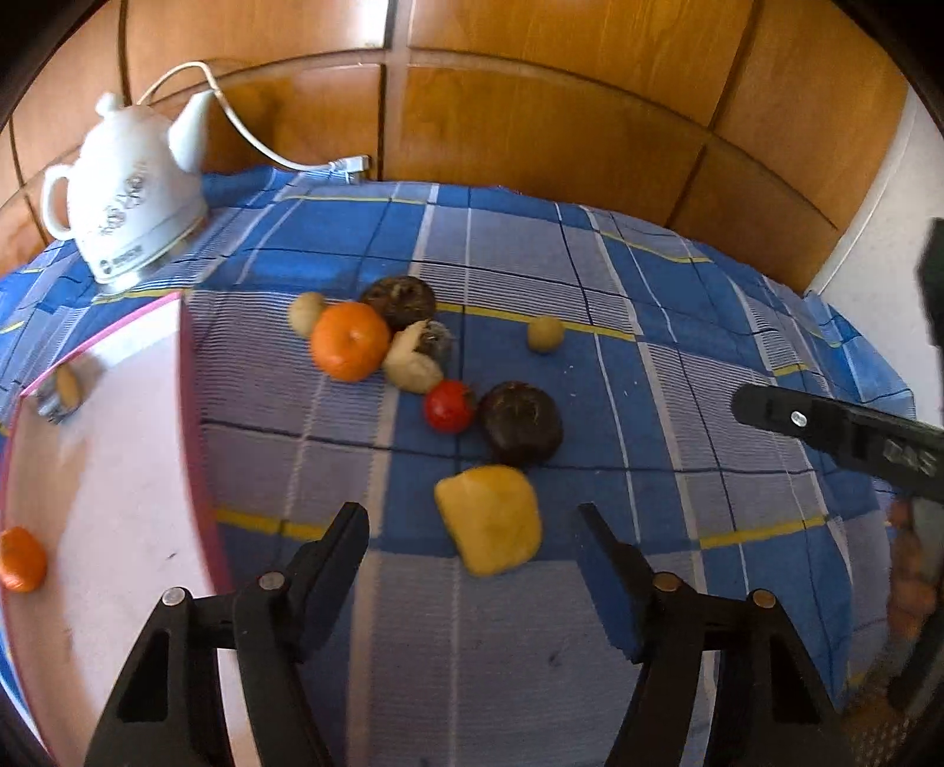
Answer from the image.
Question: Tallying items from right to left across the image, does the small orange at [348, 344] get tallied before the dark round fruit at [519, 416]?
Answer: no

Question: Going straight to the dark round fruit at [519, 416] from the small orange at [348, 344], does the wrist move toward the image's right or left side?
Answer: right

Question: Sorting by position in the frame with the highest in the image listed first, which of the yellow fruit wedge at [487, 504] or the small orange at [348, 344] comes first?
Answer: the small orange

